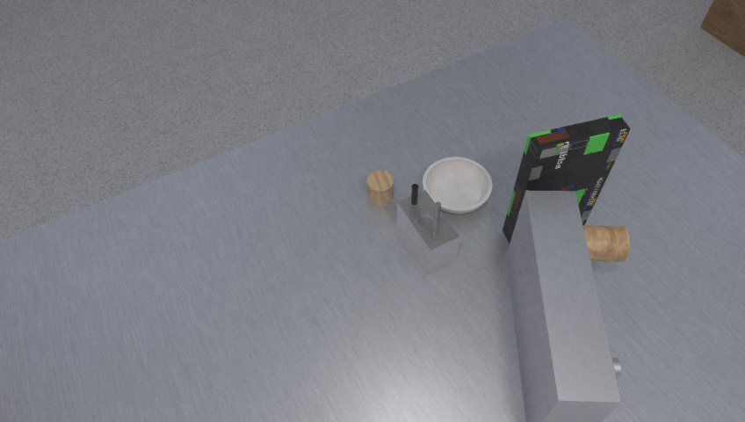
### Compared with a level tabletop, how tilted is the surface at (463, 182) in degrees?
0

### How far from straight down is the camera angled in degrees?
36

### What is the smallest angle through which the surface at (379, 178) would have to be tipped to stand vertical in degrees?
90

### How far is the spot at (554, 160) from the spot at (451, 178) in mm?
185

